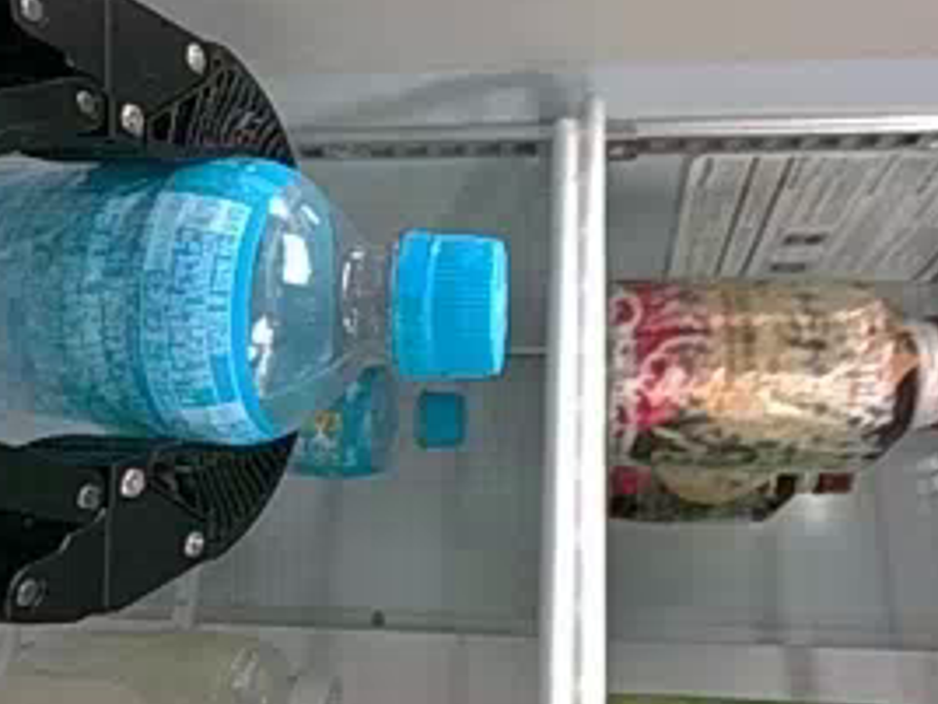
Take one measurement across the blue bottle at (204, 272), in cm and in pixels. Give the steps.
Physical span ≈ 5.4 cm
Endpoints: (204, 166), (204, 439)
Span in pixels = 439 − 166 = 273 px
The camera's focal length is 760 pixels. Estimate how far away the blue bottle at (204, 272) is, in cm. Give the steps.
Depth = focal length × physical span / span in pixels = 760 × 5.4 / 273 = 15.0 cm
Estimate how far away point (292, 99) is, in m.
0.27
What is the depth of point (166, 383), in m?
0.14
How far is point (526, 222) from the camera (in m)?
0.35
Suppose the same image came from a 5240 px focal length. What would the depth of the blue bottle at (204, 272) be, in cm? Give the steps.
Depth = focal length × physical span / span in pixels = 5240 × 5.4 / 273 = 103.6 cm
